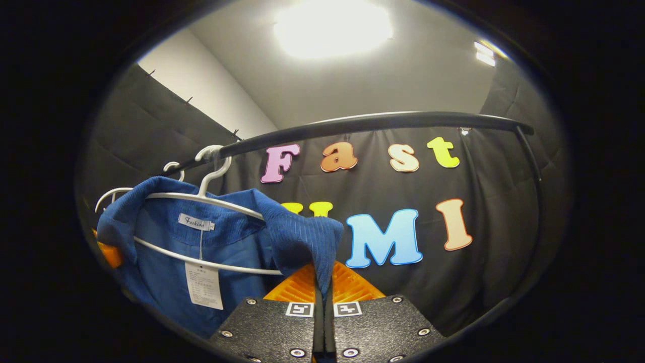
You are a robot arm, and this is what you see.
**Question:** Estimate, in the real 3D scene, the distance from the point at (320, 108) to the rail near (383, 121).
**Answer:** about 241.4 cm

**Question:** What's the camera's distance to the rail near (383, 121)?
**Answer:** about 11.6 cm

**Question:** Taking depth into account, what's the distance between the point at (347, 279) and the point at (327, 78)?
**Answer:** about 219.2 cm

**Question:** what depth is the point at (347, 279) at
**Answer:** about 9.5 cm

**Question:** Does the point at (327, 78) appear closer to the camera than the point at (398, 181) in this picture?
**Answer:** no

**Question:** I want to know how far the point at (232, 223) is from the camera.
**Answer:** about 18.0 cm

